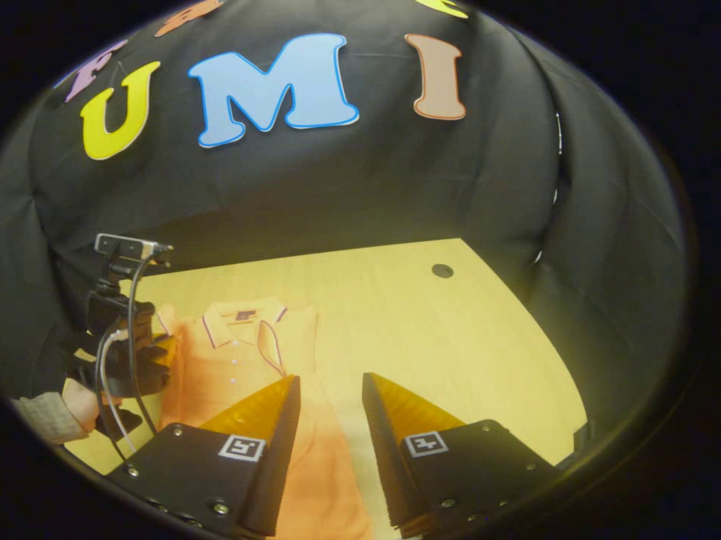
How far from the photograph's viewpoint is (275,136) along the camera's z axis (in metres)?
0.457

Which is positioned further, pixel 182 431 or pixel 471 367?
pixel 471 367

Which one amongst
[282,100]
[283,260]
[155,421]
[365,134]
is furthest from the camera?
[283,260]

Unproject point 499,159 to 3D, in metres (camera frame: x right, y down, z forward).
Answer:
(0.435, -0.376, 0.571)

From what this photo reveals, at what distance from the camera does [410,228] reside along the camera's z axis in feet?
2.245

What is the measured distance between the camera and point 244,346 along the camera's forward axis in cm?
37.0

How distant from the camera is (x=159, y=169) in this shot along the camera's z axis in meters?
0.407

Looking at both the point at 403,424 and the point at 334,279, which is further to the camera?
the point at 334,279

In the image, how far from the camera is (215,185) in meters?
0.492

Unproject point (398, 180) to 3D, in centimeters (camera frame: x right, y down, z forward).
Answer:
(10.5, -26.6, 59.1)

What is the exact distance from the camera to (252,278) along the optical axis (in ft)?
1.809

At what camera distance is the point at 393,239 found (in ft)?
2.286

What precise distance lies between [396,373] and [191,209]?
643mm

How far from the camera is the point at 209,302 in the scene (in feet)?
1.542

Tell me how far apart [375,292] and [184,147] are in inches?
24.28

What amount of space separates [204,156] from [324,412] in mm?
655

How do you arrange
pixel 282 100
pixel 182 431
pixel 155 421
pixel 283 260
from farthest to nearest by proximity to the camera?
pixel 283 260, pixel 282 100, pixel 155 421, pixel 182 431

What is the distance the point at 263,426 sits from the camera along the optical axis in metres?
0.081

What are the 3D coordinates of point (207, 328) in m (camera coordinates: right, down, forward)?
(-0.295, 0.130, 0.391)

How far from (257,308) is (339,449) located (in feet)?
1.139

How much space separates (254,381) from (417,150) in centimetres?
67.4

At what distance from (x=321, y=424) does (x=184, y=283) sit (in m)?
0.547

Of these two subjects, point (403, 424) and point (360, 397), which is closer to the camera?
point (403, 424)
